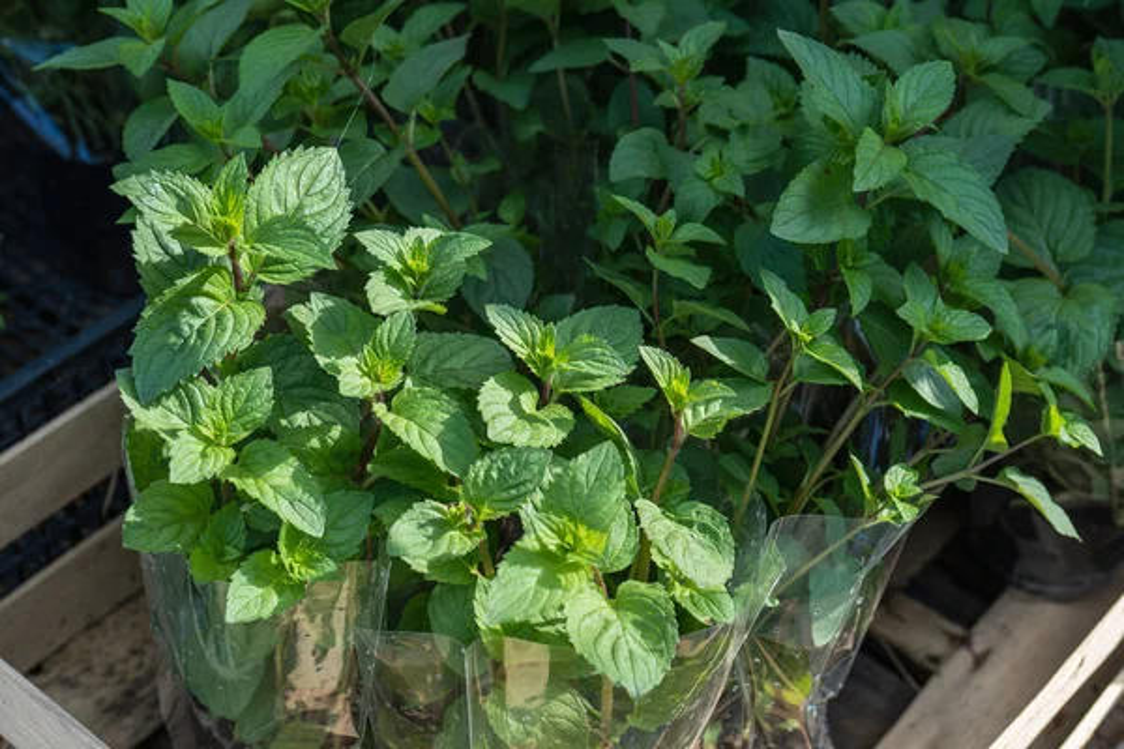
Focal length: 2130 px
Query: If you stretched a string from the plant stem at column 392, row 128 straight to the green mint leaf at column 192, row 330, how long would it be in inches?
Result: 7.1 inches
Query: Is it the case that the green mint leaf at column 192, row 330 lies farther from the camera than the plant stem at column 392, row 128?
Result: no
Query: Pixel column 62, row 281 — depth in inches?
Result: 48.2 inches
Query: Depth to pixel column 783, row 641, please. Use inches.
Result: 37.5 inches
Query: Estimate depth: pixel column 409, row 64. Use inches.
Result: 38.1 inches
